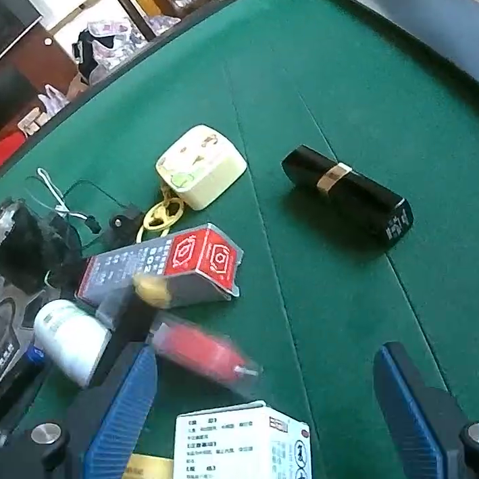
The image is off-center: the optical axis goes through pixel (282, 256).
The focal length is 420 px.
Q: Where in 3D space is the black lipstick, relative to the camera? Use the camera axes x right, y down, z forward and give the answer in mm.
A: (36, -22, 175)
